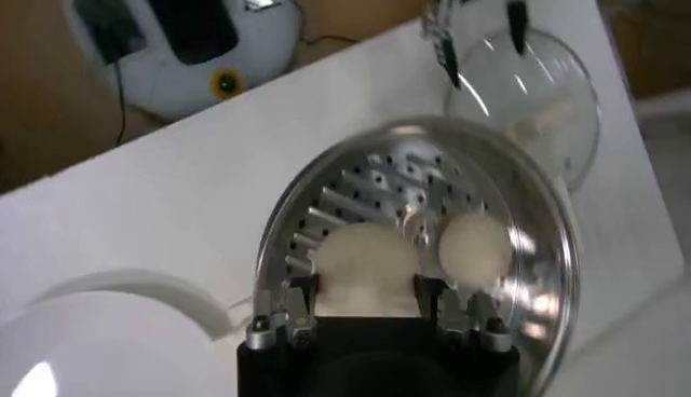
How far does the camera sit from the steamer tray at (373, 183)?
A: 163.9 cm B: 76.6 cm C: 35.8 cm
C
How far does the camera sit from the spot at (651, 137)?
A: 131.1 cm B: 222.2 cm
A
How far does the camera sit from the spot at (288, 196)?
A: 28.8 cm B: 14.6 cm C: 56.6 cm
A
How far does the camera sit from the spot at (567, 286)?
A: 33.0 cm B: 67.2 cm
A
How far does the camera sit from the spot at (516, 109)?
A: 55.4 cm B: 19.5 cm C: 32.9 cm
A
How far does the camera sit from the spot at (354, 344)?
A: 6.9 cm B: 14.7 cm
B
